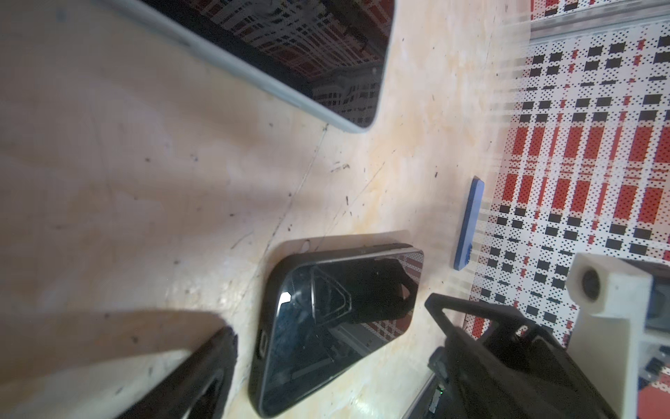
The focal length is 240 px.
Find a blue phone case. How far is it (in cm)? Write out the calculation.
Location: (469, 217)
Edges: (458, 270), (478, 178)
Apparent size = sqrt((478 - 458)^2 + (270 - 178)^2) = 94 px
Real size: about 14.5 cm
Depth = focal length * real size / apparent size = 240 * 14.5 / 94 = 37.0 cm
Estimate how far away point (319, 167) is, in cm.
11.7
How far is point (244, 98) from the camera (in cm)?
8.3
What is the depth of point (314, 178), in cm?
11.6
